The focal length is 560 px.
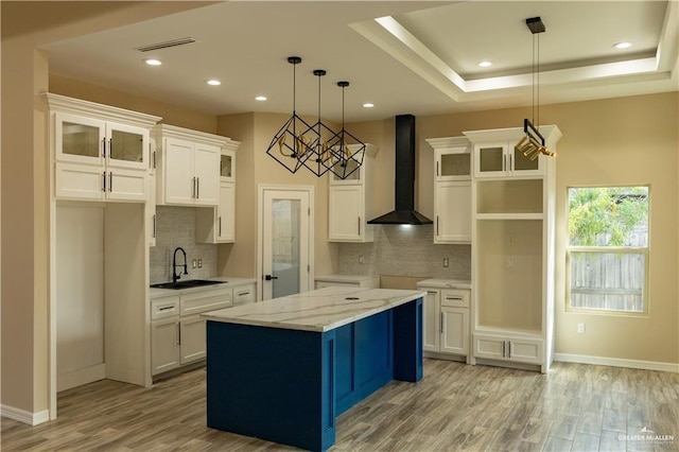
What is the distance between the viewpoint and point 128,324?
5383 millimetres

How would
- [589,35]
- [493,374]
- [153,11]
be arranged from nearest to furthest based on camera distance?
1. [153,11]
2. [589,35]
3. [493,374]

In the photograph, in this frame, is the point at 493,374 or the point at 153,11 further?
the point at 493,374

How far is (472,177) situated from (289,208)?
2277mm

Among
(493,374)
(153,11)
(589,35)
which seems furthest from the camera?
(493,374)

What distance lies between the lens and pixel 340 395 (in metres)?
4.44

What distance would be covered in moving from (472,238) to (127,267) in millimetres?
3626

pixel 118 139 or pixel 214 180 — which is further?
pixel 214 180

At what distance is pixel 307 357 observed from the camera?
381cm

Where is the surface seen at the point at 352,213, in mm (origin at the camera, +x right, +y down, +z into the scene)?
(170, -156, 7145)

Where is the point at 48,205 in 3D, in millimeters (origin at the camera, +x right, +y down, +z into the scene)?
(-2264, -161, 4340)

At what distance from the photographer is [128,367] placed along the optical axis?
5.41m

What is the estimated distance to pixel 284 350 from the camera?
389cm

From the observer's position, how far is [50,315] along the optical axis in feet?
14.4

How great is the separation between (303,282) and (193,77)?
9.57ft

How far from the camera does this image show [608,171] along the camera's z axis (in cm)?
600

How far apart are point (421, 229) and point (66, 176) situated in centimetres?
414

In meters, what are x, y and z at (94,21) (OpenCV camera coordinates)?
(-1.74, -1.45, 3.97)

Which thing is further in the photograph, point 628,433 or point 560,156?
point 560,156

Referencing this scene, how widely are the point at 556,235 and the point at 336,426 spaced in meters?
3.45

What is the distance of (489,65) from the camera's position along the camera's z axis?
576 centimetres

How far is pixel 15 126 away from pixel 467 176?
4480 mm

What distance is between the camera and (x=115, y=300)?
5465mm
